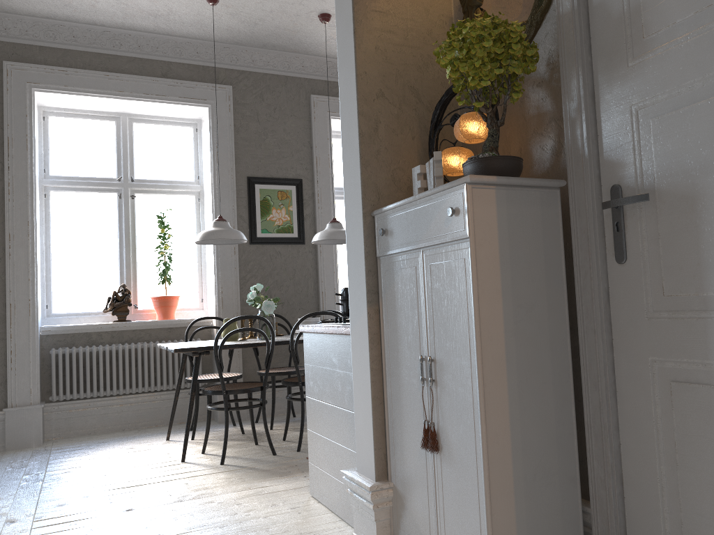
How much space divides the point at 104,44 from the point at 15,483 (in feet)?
11.4

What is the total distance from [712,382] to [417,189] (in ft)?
3.75

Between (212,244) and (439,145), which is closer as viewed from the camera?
(439,145)

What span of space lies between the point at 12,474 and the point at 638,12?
419 cm

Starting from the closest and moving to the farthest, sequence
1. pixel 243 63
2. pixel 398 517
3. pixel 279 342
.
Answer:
pixel 398 517 < pixel 279 342 < pixel 243 63

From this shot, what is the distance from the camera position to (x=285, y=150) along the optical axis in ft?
18.9

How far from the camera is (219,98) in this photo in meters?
5.50

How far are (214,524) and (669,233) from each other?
2.24m

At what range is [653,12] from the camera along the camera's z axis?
5.44 ft

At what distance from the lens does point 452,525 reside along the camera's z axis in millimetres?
1882

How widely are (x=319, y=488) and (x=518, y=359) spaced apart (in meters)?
1.58

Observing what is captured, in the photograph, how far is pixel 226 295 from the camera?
5.40 m

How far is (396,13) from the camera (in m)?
2.46

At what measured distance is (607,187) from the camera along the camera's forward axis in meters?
1.81

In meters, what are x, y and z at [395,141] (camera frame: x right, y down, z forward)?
(0.04, -0.49, 2.41)

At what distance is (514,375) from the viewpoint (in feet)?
5.84

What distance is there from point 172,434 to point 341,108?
3437mm

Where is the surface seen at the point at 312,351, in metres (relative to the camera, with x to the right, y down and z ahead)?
(-0.35, 0.41, 3.03)

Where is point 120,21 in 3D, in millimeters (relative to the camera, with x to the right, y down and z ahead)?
(-2100, -1965, 4924)

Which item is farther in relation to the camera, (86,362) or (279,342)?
(86,362)

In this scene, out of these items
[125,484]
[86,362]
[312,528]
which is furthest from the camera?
[86,362]

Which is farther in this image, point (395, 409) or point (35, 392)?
point (35, 392)

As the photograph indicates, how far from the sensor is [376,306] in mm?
2319
